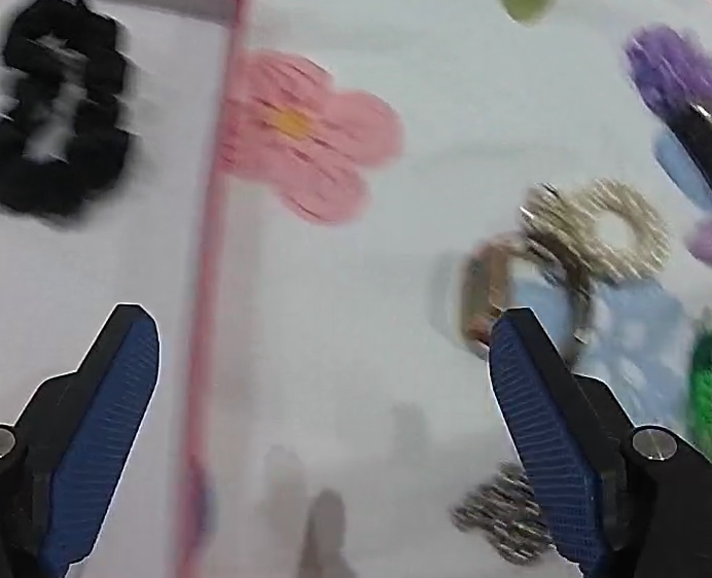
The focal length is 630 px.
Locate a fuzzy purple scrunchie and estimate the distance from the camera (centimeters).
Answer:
[673, 67], 35.3 centimeters

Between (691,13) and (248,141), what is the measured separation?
42.7 centimetres

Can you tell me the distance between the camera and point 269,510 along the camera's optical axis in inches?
7.43

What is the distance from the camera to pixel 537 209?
278 mm

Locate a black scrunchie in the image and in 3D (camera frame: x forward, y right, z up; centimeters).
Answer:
[61, 118], at (20.0, -10.4, 5.7)

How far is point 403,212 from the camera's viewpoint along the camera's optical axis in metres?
0.25

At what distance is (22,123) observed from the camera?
193mm

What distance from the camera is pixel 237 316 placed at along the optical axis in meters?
0.21

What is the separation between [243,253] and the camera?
22.2 centimetres

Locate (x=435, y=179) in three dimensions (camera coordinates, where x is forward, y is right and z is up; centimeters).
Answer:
(26.5, 3.4, 4.6)

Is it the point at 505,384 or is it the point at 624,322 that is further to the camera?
the point at 624,322

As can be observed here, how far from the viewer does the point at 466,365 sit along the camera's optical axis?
0.24m

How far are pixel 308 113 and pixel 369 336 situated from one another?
97 millimetres

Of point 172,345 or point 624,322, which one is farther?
point 624,322

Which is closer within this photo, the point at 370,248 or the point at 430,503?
the point at 430,503

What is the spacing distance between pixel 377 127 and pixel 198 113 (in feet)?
0.25

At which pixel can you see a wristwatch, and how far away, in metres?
(483, 293), 0.253 metres

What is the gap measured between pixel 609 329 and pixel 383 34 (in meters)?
0.17

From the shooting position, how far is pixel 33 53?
7.84 inches

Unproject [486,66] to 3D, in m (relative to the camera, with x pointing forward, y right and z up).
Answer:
(0.303, 0.067, 0.111)

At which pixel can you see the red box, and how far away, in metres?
(210, 303), 0.197 metres
